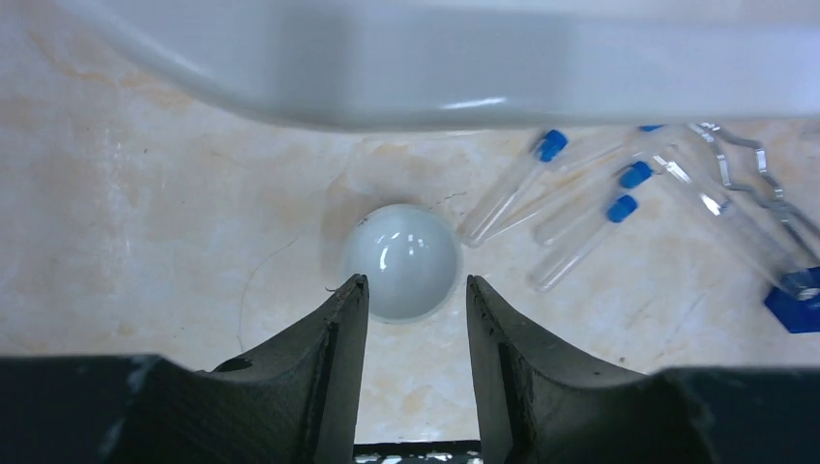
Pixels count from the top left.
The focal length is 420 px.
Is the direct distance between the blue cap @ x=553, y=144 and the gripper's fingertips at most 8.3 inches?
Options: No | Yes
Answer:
Yes
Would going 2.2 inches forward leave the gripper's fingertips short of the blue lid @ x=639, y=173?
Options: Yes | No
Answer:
Yes
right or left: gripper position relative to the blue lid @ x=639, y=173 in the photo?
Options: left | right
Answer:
left
